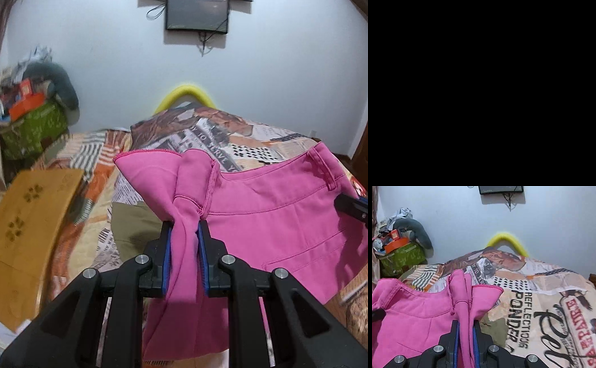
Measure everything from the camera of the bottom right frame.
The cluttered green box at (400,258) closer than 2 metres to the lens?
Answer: yes
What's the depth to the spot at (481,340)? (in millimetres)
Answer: The spot at (481,340) sits about 86 millimetres away.
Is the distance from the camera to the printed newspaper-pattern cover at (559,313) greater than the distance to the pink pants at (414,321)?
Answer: yes
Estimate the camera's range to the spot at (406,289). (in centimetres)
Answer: It's about 19.7 centimetres away.
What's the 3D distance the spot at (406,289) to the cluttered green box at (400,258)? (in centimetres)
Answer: Straight line: 119.0 centimetres.
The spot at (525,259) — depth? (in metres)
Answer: Maybe 0.557 metres.
